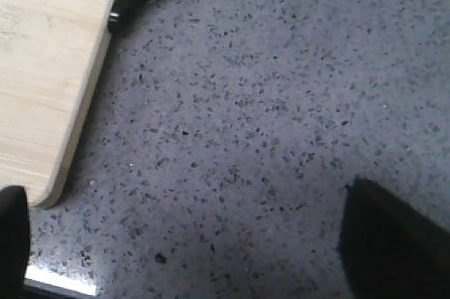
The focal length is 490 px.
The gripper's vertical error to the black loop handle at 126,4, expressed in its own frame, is 3 centimeters up.
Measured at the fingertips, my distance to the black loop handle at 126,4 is 13 centimeters.
